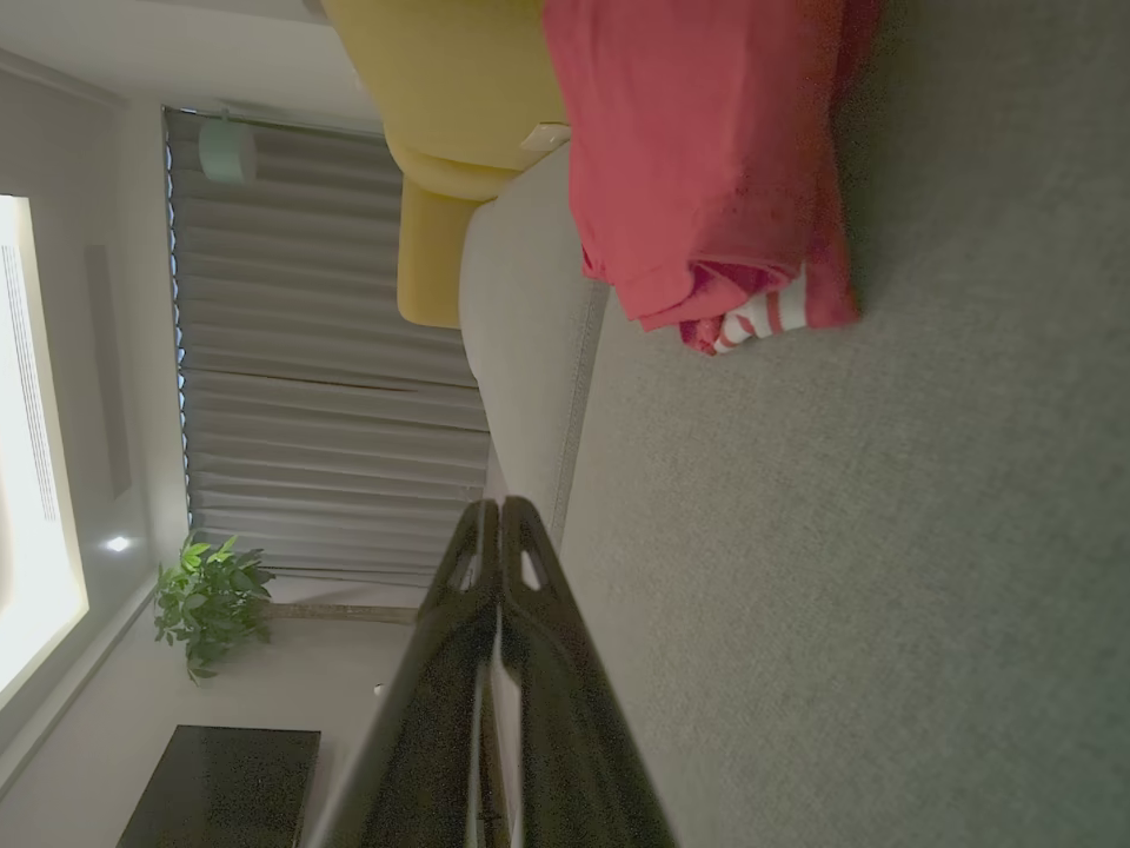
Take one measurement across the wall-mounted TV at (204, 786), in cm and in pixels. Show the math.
Physical size ≈ 69.9 cm
Endpoints: (146, 786), (308, 786)
Size in the image = 308 − 146 = 162 px
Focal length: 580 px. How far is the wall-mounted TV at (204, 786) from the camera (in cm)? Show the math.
Depth = focal length × physical size / size in the image = 580 × 69.9 / 162 = 250.3 cm
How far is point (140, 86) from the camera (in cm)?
269.1
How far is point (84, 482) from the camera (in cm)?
322.4
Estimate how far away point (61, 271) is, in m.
2.886
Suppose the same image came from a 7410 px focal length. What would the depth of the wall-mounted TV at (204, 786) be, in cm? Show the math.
Depth = focal length × physical size / size in the image = 7410 × 69.9 / 162 = 3197.3 cm
